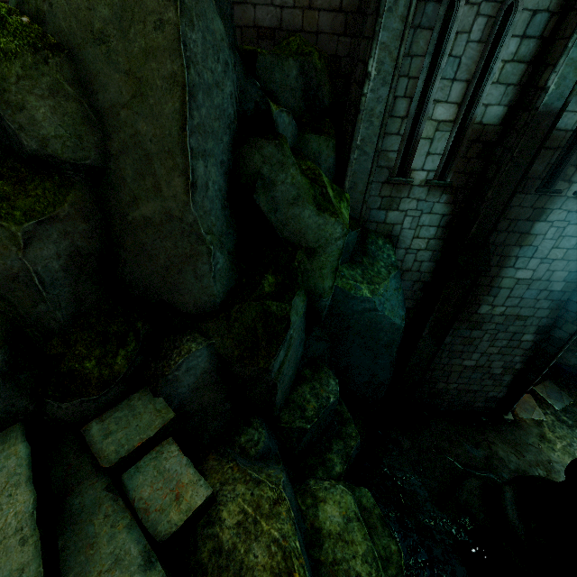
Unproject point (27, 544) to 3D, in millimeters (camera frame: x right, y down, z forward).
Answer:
(-2080, 2044, 2299)

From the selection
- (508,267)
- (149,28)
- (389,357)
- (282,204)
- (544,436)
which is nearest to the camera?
(149,28)

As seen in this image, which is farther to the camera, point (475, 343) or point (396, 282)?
point (475, 343)

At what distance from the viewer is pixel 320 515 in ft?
13.0

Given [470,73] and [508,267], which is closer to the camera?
[470,73]

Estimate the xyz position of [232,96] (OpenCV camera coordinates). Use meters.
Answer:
(-0.70, -2.38, 3.57)

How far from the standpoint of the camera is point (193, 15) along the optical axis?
9.04ft

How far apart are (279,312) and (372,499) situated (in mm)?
3903

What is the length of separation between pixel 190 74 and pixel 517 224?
26.4 feet

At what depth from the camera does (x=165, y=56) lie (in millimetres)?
2770

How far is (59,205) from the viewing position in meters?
2.93

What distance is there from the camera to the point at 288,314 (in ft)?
13.6

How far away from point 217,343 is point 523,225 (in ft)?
26.3

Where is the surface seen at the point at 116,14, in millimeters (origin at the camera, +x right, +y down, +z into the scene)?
(-1610, -2566, 2705)

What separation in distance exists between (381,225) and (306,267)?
3709 mm

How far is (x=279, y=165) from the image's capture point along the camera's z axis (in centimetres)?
406

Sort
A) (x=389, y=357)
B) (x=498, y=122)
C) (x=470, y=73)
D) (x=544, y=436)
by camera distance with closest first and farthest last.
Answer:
(x=470, y=73) < (x=498, y=122) < (x=389, y=357) < (x=544, y=436)

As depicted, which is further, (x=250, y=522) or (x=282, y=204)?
(x=282, y=204)

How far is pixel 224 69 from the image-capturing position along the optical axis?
3342 millimetres

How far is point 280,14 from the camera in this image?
563 cm

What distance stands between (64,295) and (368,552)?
4.89m

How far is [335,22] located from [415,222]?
14.8 feet

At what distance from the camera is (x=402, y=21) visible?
4.50 metres
